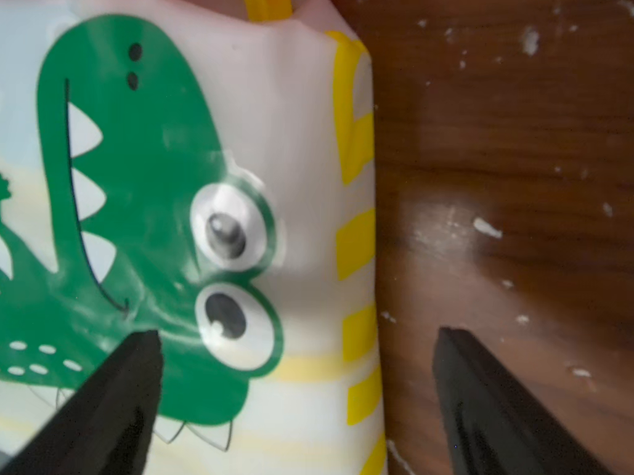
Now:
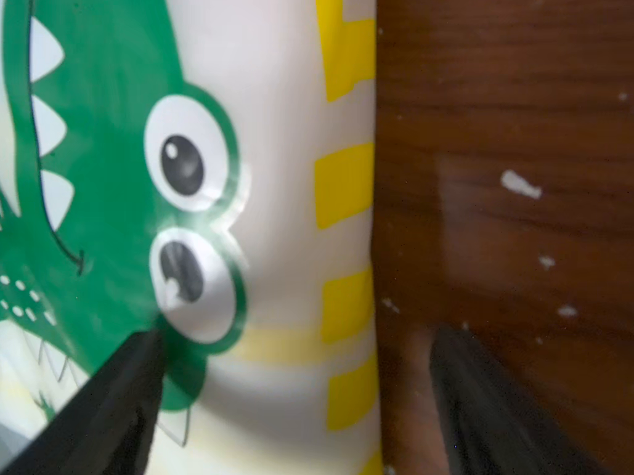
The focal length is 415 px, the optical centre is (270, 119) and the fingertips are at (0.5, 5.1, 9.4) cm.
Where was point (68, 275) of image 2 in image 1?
[111, 320]
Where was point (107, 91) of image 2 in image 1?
[150, 171]
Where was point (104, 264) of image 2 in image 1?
[149, 311]
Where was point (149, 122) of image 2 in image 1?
[194, 201]
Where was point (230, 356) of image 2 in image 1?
[268, 378]
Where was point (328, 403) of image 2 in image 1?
[347, 405]
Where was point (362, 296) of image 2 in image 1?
[370, 323]
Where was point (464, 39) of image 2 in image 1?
[442, 119]
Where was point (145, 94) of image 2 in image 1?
[190, 179]
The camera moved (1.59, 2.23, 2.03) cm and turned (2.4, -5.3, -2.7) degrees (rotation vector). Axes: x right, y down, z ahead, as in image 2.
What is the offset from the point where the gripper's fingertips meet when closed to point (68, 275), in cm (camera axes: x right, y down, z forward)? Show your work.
Match in image 1: (111, 320)
Lens distortion: small
Corrected for the turn = (111, 320) rotated by (-2.4, 5.3, 2.7) degrees = (141, 328)
Shift in x = 141 - 68 = 73 px
Pixels from centre = 141 - 270 = -129 px
Depth = (focal length · move right - pixels from centre · move ahead) / shift = (415 · 1.59 - (-129) · 2.03) / 73 = (659.85 - (-261.87)) / 73 = 921.72 / 73 = 12.6 cm
Right of the camera ≈ -6.2 cm
Down from the camera ≈ 4.4 cm
Offset = (right, down, depth) - fingertips = (-6.2, 4.4, 12.6) - (0.5, 5.1, 9.4) = (-6.7, -0.7, 3.2) cm
Between the fingers? no
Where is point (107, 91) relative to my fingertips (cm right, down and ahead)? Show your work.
Match in image 1: (150, 171)
Lens distortion: small
Corrected for the turn = (150, 171) rotated by (-2.4, 5.3, 2.7) degrees = (187, 183)
Shift in y = 183 - 91 = 92 px
Pixels from centre = 183 - 119 = 64 px
Depth = (focal length · move down - pixels from centre · move ahead) / shift = (415 · 2.23 - 64 · 2.03) / 92 = (925.45 - 129.92) / 92 = 795.53 / 92 = 8.6 cm
Right of the camera = (x - centre x) · depth / focal length = (107 - 270) · 8.6 / 415 = -3.4 cm
Down from the camera = (y - centre y) · depth / focal length = (91 - 119) · 8.6 / 415 = -0.6 cm
Offset = (right, down, depth) - fingertips = (-3.4, -0.6, 8.6) - (0.5, 5.1, 9.4) = (-3.9, -5.7, -0.8) cm
Between the fingers? no
